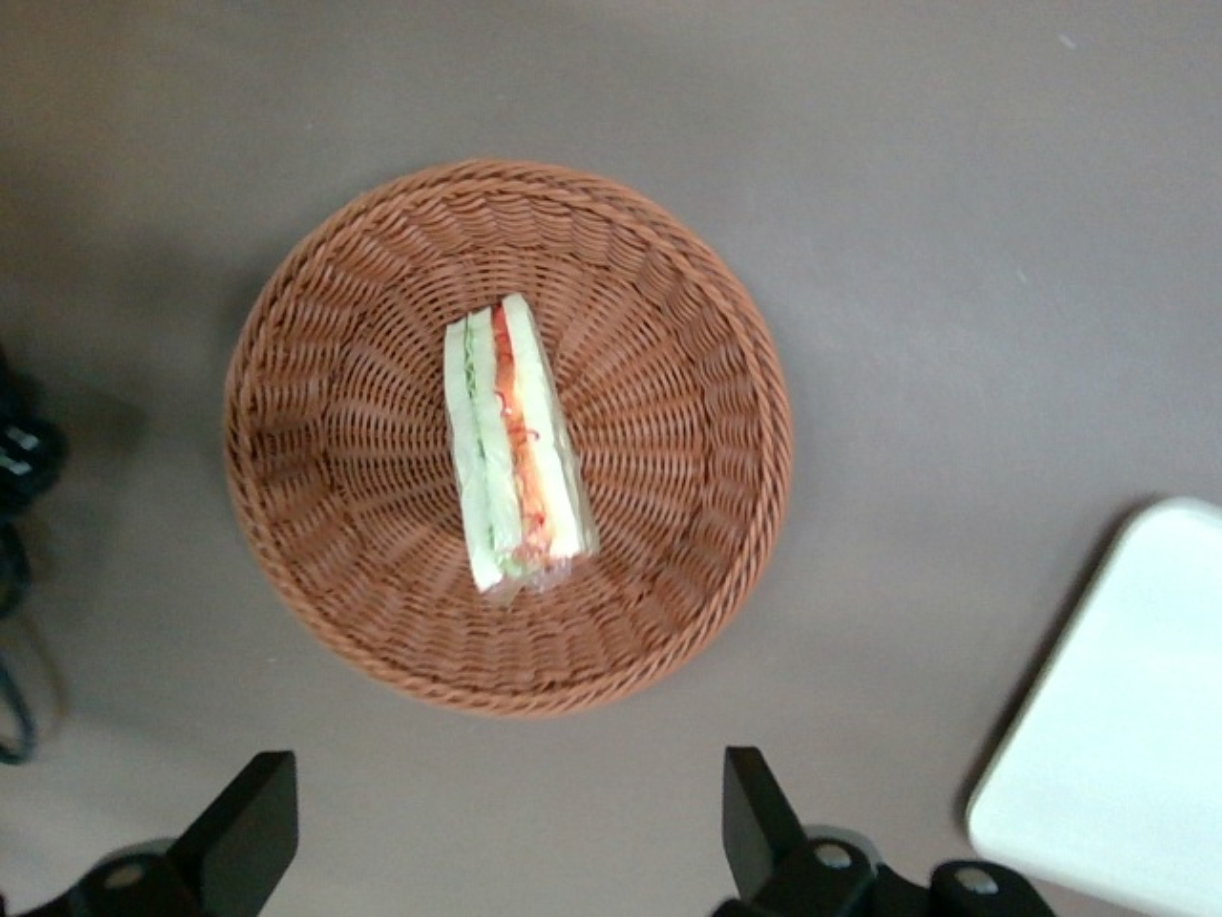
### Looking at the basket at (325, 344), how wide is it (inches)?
11.4 in.

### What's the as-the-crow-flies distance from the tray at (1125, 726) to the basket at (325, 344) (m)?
0.553 m.

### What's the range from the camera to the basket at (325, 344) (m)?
0.400 m.

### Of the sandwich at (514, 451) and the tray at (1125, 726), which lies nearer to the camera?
The sandwich.

